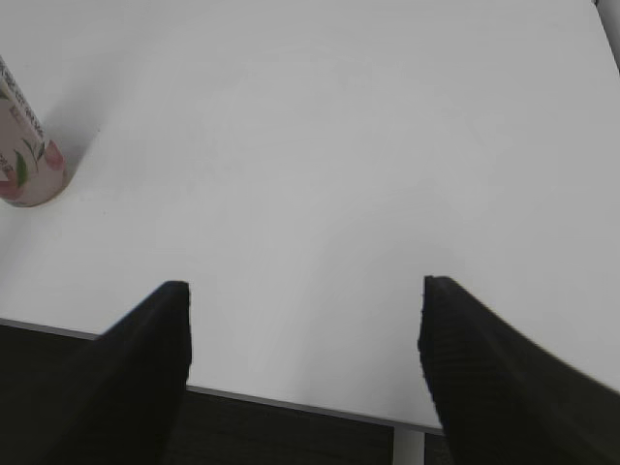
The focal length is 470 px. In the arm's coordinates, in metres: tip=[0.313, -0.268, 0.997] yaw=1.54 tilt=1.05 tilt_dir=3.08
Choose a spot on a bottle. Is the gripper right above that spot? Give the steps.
Bottle: pixel (31, 159)
Going straight down, the gripper lands at: (284, 460)
Error right in the picture: about -0.204 m
Error up in the picture: about 0.211 m
Picture right, in the arm's axes = (cos(yaw), sin(yaw)) = (cos(1.54), sin(1.54)) = (0.031, 1.000)
Picture up, in the arm's axes = (-sin(yaw), cos(yaw)) = (-1.000, 0.031)
Move = error right * picture right + error up * picture up = -0.204 * (0.031, 1.000) + 0.211 * (-1.000, 0.031) = (-0.217, -0.197) m
New position = tip + move = (0.313, -0.268) + (-0.217, -0.197) = (0.096, -0.465) m
Length of the move = sqrt((-0.217)^2 + (-0.197)^2) = 0.293 m
Lined up (within 0.02 m)? 0.293 >= 0.02, so no
